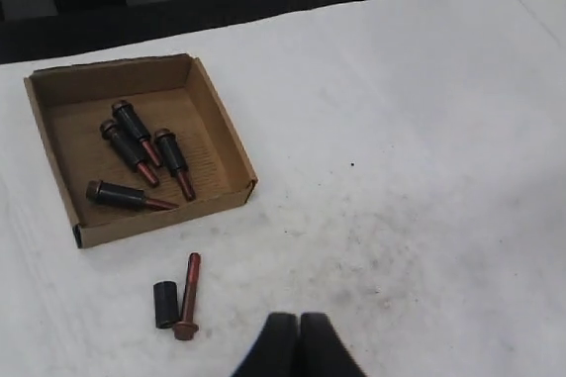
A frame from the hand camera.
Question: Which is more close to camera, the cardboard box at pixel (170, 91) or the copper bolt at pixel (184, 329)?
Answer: The copper bolt.

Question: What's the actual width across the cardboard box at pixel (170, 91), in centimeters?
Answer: 16cm.

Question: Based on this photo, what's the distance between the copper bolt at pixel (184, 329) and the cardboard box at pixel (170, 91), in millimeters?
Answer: 247mm.

